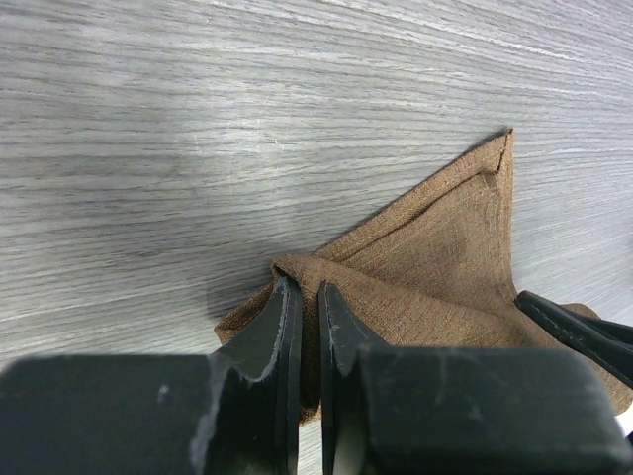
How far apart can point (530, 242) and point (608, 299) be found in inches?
9.70

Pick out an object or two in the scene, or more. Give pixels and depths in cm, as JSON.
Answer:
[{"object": "tan-brown napkin", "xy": [435, 247], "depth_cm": 20.4}]

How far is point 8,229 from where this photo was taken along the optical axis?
0.328ft

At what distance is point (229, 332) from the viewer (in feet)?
0.48

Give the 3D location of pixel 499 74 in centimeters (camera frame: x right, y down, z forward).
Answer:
(8.8, -7.9, 18.5)

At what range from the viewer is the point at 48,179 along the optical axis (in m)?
0.10

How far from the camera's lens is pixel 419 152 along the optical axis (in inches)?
6.86

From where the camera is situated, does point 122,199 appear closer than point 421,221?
Yes

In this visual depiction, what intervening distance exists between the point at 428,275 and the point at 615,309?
39.8cm

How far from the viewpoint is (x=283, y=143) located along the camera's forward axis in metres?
0.14

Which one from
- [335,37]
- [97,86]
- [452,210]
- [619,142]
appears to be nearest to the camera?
[97,86]

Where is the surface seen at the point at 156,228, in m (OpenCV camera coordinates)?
(-0.050, -0.004, 0.122)

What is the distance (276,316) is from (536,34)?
0.19m

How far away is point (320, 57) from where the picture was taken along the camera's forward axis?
0.13 meters

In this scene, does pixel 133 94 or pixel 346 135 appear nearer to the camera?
pixel 133 94

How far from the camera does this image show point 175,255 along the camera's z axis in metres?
0.13

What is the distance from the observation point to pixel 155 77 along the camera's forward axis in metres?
0.11

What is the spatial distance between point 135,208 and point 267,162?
0.04 m
